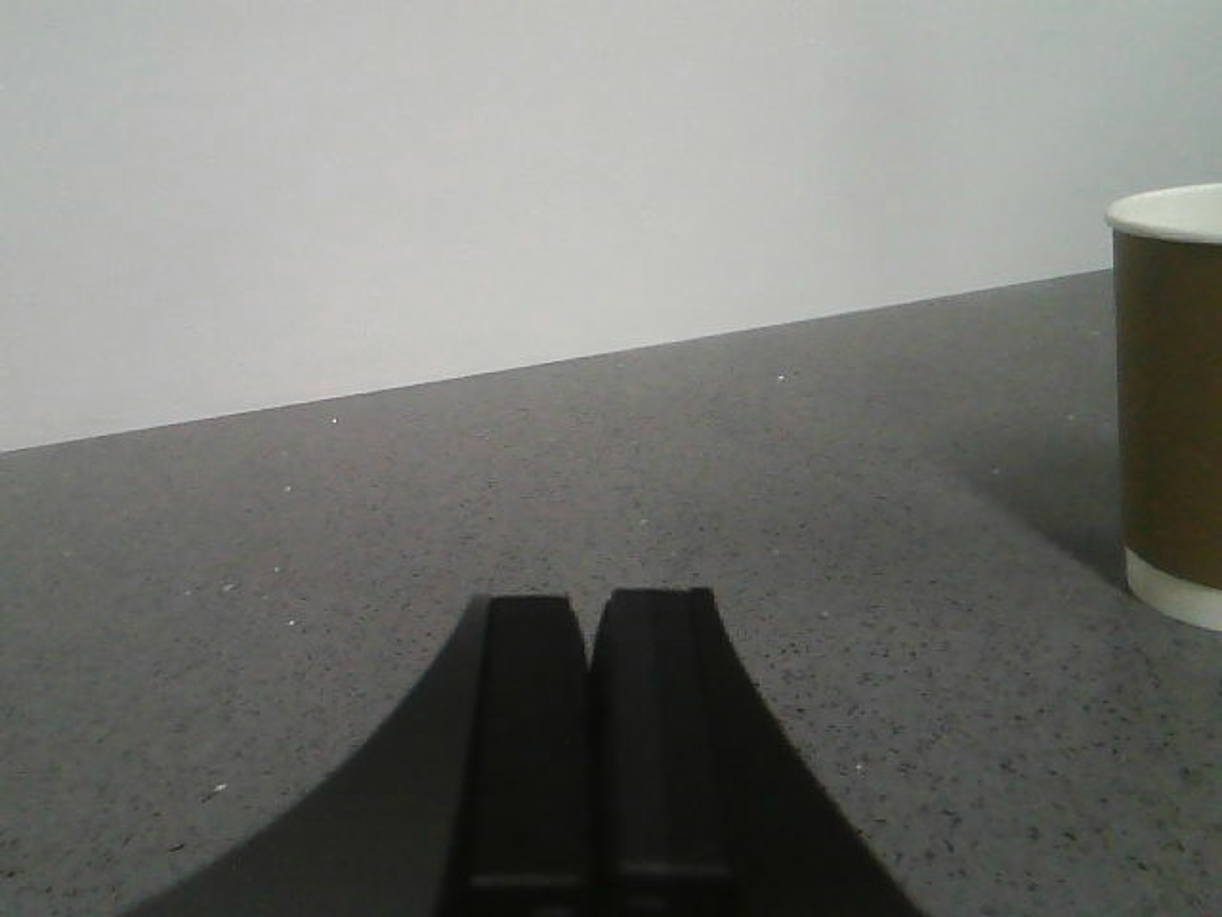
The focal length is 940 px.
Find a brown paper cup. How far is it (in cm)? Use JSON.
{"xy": [1165, 230], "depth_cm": 27.6}
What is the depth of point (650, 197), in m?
0.665
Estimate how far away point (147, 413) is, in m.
0.657
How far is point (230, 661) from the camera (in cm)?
35.8
